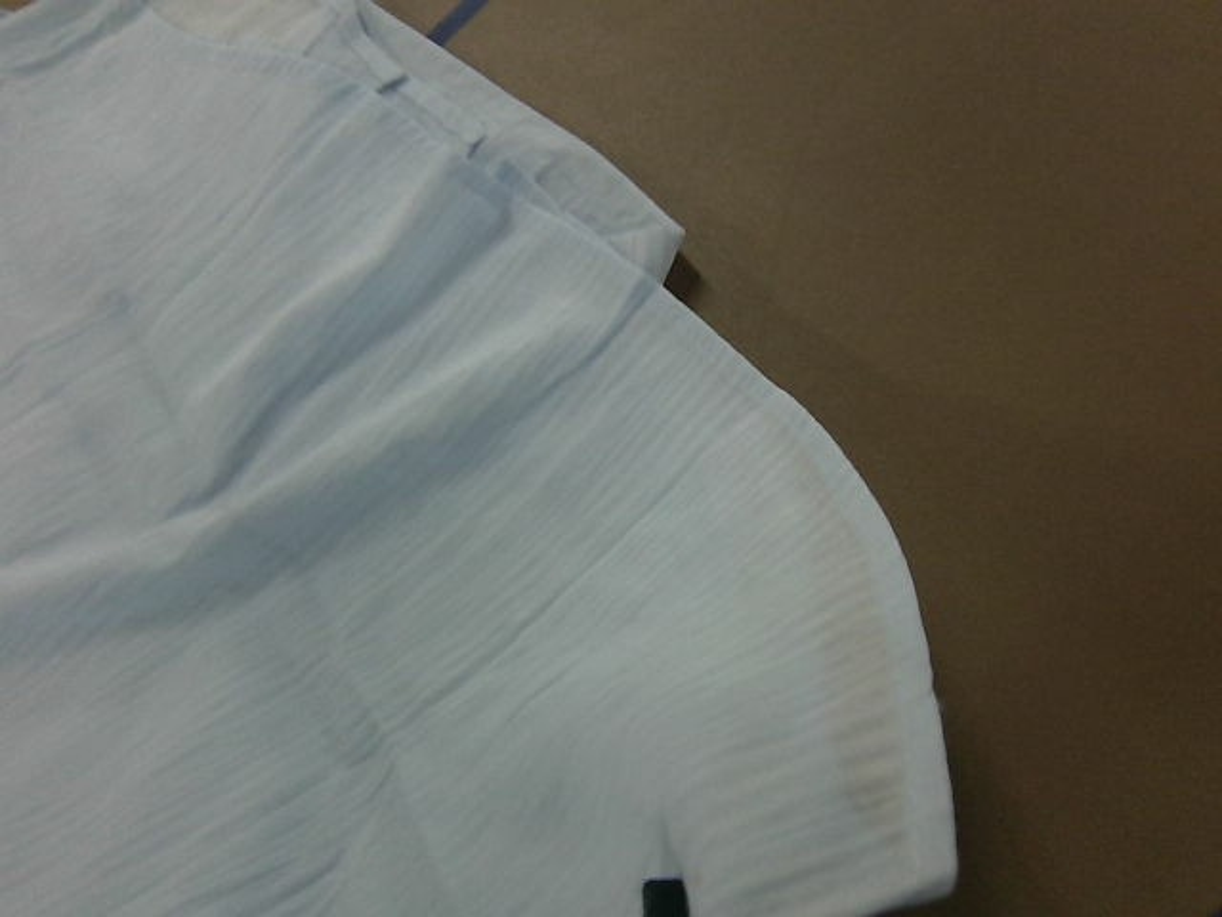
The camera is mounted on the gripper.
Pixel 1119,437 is 0.0 cm above the table.
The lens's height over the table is 32.5 cm.
